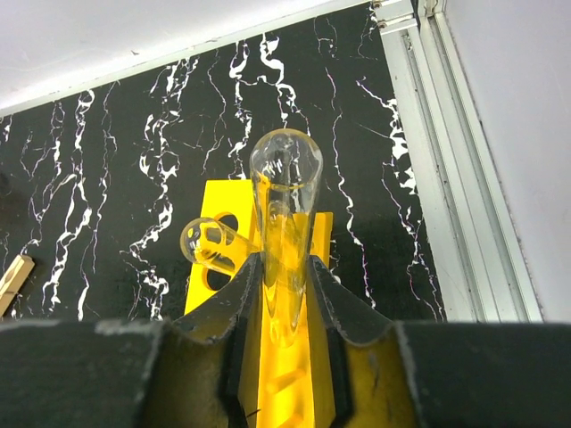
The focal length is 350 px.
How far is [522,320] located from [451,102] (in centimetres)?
22.1

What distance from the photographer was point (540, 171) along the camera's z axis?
263 millimetres

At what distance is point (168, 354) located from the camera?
0.134ft

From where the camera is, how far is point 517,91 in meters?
0.275

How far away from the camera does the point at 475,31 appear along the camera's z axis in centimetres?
33.0

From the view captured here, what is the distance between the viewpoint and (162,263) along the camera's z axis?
0.349 m

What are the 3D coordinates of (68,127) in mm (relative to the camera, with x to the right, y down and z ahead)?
(-288, -118, 450)

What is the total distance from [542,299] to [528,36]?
8.17 inches

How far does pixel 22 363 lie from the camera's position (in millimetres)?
32

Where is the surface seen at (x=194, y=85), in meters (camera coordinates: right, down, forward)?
(-0.111, -0.156, 0.410)

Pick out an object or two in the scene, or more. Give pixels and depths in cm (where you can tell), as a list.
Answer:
- thin clear glass test tube [285, 177]
- yellow plastic tube rack [213, 201]: 24.5 cm

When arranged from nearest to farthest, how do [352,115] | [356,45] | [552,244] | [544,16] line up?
[544,16] < [552,244] < [352,115] < [356,45]

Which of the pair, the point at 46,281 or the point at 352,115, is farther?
the point at 46,281

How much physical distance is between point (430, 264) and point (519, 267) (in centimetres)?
9.4

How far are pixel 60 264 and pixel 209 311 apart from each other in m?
0.383

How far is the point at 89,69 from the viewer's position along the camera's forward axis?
0.465 metres

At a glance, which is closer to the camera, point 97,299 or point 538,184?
point 538,184

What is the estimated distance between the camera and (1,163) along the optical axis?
0.466m
